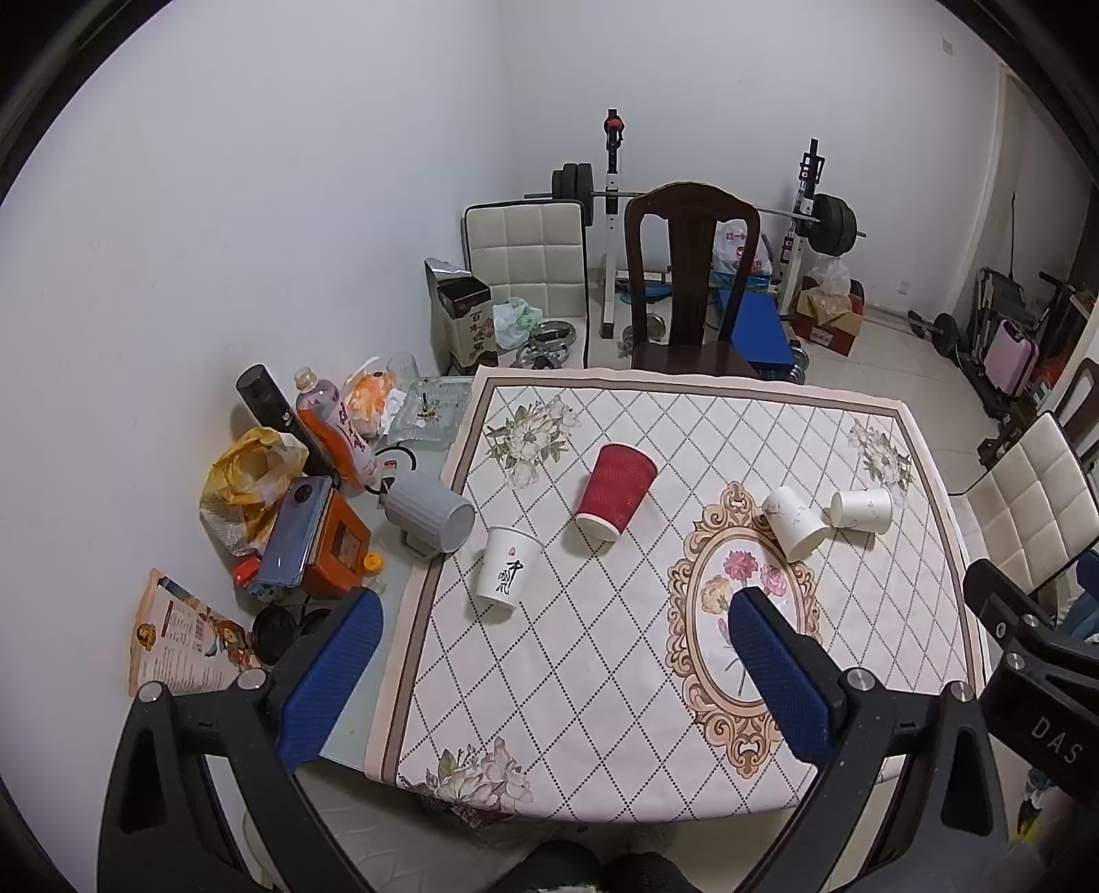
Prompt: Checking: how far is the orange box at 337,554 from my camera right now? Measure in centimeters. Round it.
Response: 48 cm

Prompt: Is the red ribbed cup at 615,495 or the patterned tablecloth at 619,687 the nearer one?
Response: The patterned tablecloth

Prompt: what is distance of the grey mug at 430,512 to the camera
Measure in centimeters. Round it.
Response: 50 cm

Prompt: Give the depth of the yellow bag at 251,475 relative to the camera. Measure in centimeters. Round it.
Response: 45 cm

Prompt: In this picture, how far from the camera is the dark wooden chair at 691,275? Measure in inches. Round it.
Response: 44 in

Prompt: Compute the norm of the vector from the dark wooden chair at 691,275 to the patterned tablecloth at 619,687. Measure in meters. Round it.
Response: 1.13 m

